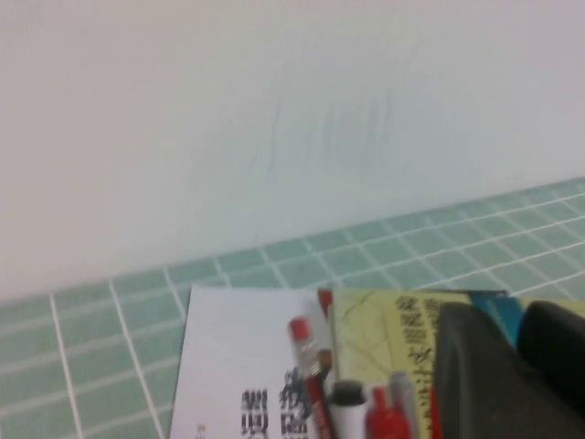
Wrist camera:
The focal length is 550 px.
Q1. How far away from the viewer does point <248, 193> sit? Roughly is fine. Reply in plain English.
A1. From where the picture was taken, point <248, 193> is about 0.50m away.

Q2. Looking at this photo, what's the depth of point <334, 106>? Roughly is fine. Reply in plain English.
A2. The camera is separated from point <334, 106> by 0.48m.

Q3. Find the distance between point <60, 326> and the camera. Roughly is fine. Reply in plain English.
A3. By my estimate, point <60, 326> is 0.44m from the camera.

